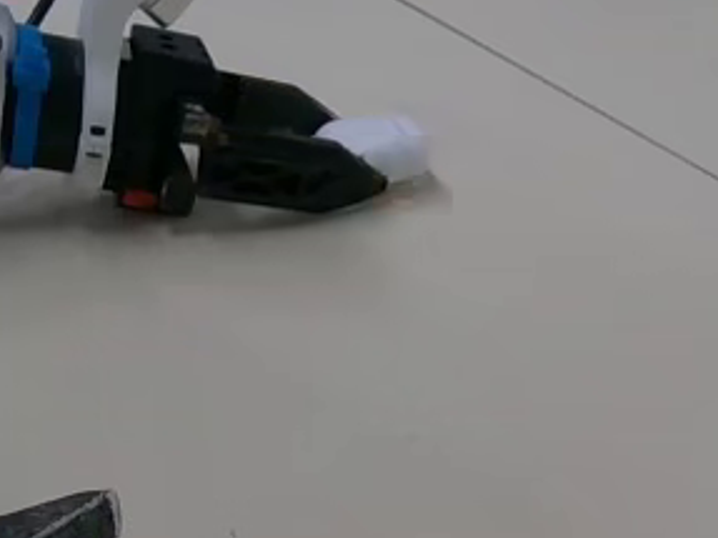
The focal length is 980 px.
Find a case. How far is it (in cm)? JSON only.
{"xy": [379, 141], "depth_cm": 39.9}
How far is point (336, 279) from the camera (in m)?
0.352
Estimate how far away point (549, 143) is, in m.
0.461
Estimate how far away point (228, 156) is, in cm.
36.3
